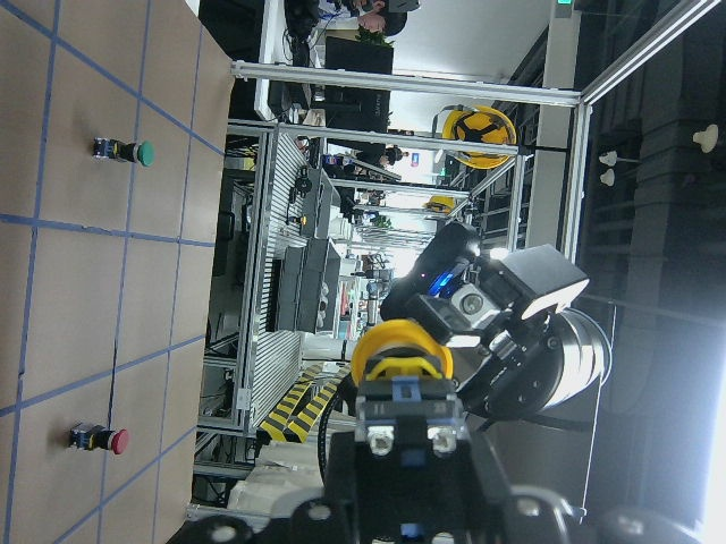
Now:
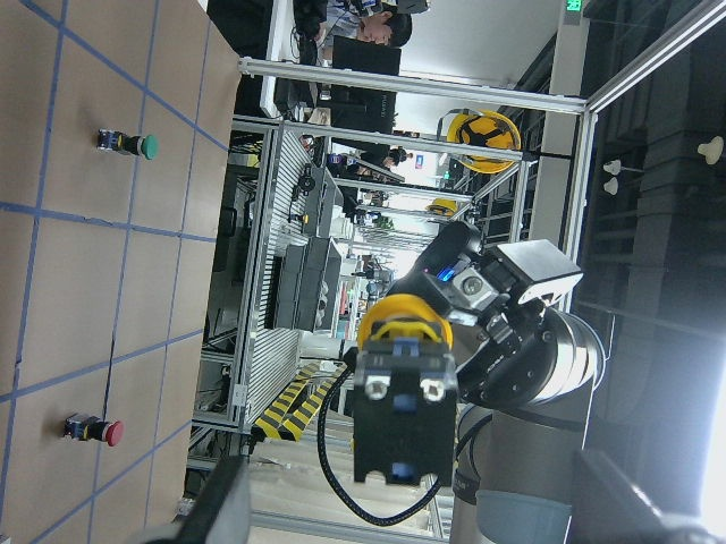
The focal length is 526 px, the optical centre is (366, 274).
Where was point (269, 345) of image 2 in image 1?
[271, 348]
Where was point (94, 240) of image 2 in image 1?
[93, 249]
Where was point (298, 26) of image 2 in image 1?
[290, 28]
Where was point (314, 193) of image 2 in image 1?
[311, 194]
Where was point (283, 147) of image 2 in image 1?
[278, 150]
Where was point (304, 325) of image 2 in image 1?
[306, 327]
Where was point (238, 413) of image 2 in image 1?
[243, 416]
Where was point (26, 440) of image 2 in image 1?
[32, 451]
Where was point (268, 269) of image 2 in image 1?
[267, 272]
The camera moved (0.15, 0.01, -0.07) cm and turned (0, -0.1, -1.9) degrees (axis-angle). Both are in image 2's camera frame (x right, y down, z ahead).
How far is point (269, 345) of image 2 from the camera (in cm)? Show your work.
Same point in image 1: (271, 348)
Lens distortion: small
Without the rotation = (271, 348) rotated by (0, 0.1, 1.9) degrees = (270, 345)
Disparity in x = 270 - 269 = 1 px, too small to triangulate
Estimated depth ≈ 229.5 cm
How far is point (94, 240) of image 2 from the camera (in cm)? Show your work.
Same point in image 1: (93, 249)
Lens distortion: small
Without the rotation = (93, 249) rotated by (0, 0.1, 1.9) degrees = (95, 240)
Disparity in x = 95 - 94 = 1 px, too small to triangulate
Estimated depth ≈ 81.6 cm
